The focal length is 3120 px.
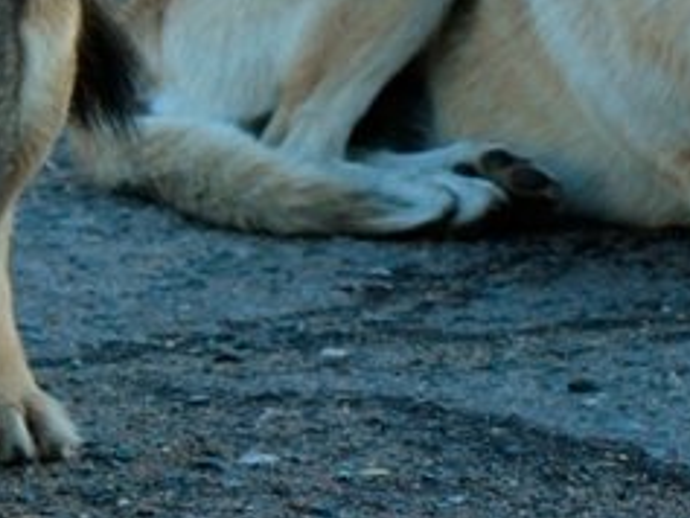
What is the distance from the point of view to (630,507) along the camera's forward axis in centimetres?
421

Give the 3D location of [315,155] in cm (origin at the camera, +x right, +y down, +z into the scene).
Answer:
(-6, -20, 616)

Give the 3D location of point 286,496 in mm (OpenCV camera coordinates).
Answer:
(-80, 323, 4252)

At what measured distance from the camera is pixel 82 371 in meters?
4.92

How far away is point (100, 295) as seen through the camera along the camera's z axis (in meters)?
5.42

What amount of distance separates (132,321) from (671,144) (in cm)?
119

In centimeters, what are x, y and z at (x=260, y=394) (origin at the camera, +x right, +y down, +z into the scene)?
(-13, 21, 475)

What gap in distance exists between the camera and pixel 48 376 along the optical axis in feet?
16.0

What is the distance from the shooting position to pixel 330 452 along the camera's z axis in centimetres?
445

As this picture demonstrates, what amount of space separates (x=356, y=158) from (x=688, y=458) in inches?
77.7

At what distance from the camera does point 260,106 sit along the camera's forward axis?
6.39 m

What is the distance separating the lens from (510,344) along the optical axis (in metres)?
5.06

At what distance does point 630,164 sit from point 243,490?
189cm

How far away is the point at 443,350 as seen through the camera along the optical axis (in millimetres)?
5016

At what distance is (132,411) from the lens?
15.4ft
